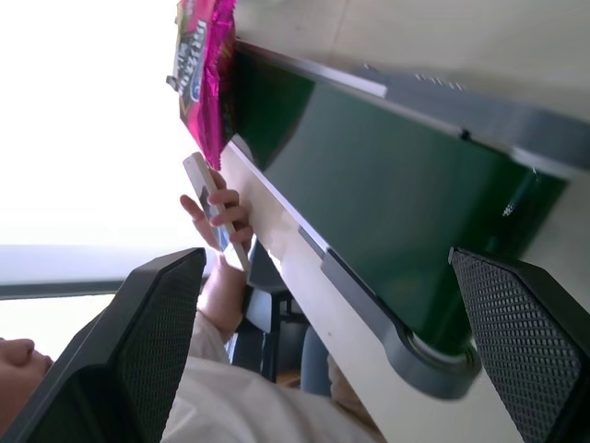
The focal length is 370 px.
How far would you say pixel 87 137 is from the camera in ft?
2.839

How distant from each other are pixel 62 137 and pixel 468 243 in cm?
98.1

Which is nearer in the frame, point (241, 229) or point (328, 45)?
point (328, 45)

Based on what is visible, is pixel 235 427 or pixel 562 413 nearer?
pixel 562 413

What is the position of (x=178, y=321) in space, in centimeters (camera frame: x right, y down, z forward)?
(-2.7, 2.2, 8.3)

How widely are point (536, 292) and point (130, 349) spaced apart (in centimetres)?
7.5

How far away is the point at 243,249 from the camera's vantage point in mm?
513

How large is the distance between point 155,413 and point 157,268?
1.16 inches

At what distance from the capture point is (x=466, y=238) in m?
0.112

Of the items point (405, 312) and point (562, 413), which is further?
point (405, 312)

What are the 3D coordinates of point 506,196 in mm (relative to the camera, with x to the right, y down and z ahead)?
(62, -8, 104)

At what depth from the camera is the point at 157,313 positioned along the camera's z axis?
0.072 metres

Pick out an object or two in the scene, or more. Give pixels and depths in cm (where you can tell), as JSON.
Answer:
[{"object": "bag", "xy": [199, 74], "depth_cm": 29.1}, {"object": "belt", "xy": [386, 185]}]

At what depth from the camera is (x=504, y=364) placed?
2.99 inches

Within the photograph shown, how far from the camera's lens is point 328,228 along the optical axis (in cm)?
18.8

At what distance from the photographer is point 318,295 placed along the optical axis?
32.3 cm

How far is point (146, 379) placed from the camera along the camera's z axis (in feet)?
0.216

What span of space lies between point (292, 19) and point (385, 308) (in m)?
0.348
